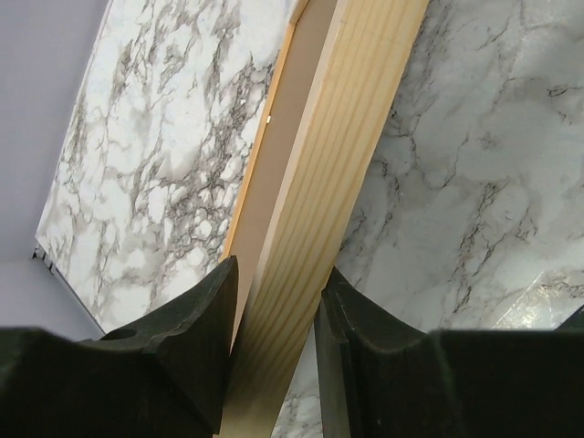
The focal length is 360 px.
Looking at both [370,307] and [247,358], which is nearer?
[370,307]

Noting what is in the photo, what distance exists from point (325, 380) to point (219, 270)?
0.165ft

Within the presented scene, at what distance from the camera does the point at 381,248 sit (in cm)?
36.9

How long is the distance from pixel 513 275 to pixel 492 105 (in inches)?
5.95

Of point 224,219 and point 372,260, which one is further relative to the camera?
point 224,219

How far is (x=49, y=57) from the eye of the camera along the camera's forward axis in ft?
1.787

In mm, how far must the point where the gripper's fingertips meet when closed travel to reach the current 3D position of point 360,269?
247

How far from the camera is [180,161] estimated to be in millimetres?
496

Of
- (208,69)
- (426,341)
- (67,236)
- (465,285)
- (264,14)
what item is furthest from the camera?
(67,236)

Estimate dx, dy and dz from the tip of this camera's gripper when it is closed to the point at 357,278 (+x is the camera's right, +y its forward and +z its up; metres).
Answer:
(0.074, 0.235, -0.041)

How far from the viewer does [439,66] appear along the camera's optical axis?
0.330 meters

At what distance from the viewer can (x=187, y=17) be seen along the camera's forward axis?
18.57 inches

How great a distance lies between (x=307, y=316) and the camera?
0.113 metres

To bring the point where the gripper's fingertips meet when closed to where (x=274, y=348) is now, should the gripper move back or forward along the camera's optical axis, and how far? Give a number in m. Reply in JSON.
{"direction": "back", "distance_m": 0.035}

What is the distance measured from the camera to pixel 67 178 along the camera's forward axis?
634mm

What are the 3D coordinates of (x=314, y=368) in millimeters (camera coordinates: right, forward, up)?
(23, 418, -170)

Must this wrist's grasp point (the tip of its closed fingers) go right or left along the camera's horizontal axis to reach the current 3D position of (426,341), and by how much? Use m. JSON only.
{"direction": "right", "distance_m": 0.020}

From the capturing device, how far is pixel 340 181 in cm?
10.1

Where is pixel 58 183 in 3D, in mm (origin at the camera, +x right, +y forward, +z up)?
(-430, 646, 72)

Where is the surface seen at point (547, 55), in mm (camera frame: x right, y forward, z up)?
(208, 290, 138)

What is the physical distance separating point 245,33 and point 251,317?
0.412 metres

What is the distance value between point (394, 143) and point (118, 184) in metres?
0.434

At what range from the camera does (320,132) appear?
9.6 centimetres

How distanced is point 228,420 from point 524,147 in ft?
1.032

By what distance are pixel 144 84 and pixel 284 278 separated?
51.6cm

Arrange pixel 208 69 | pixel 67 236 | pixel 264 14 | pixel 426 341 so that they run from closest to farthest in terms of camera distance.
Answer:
pixel 426 341 → pixel 264 14 → pixel 208 69 → pixel 67 236

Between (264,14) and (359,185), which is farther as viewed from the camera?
(264,14)
